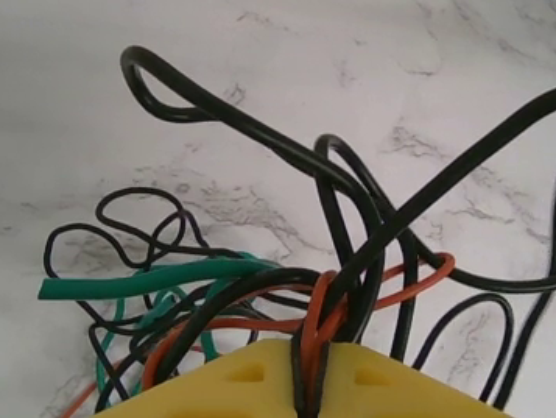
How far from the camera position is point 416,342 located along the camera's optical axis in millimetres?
278

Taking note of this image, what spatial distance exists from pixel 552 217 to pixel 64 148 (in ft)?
0.834

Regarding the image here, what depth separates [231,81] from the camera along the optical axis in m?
0.252

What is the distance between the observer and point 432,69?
303mm

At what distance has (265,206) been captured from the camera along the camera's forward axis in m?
0.252

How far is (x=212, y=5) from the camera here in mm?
252

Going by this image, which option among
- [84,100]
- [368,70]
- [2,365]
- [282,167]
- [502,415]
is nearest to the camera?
[502,415]

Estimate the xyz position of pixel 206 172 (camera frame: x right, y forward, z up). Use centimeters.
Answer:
(-2.8, 24.2, 1.5)

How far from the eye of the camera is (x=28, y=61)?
21.7cm

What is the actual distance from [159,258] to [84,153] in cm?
4.7

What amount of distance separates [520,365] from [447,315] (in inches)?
2.11

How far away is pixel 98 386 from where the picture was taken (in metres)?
0.214

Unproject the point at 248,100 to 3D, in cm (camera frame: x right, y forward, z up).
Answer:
(-1.2, 25.4, 4.5)

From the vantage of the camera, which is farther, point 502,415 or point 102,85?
point 102,85

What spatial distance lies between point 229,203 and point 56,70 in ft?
0.265

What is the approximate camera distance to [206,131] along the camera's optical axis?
24.4cm

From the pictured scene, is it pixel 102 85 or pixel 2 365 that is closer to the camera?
pixel 2 365

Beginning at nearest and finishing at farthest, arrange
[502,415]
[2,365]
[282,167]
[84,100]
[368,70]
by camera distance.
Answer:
[502,415], [2,365], [84,100], [282,167], [368,70]

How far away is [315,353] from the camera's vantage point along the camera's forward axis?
0.284 ft

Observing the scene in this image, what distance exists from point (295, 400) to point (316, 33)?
0.741 ft

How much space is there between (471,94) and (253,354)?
0.865 ft

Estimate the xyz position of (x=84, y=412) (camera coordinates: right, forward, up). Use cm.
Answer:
(-6.6, 21.2, -6.9)
